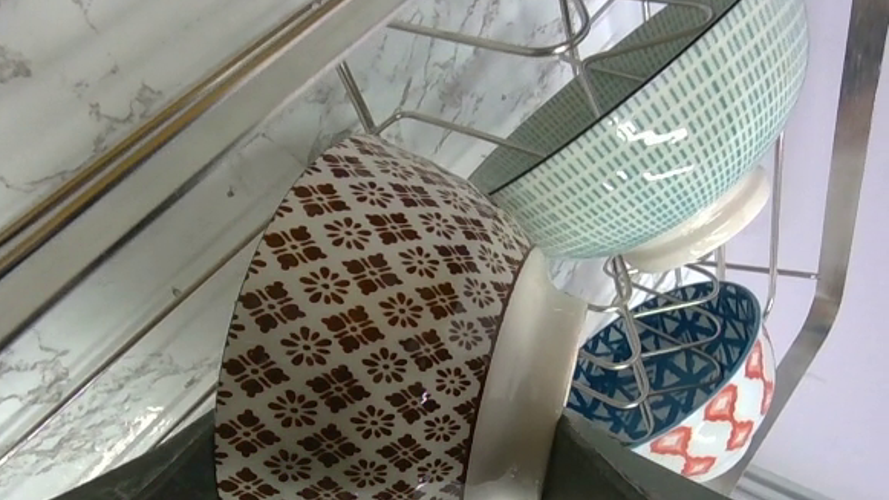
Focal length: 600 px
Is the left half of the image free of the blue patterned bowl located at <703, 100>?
yes
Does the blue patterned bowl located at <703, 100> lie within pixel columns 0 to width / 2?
no
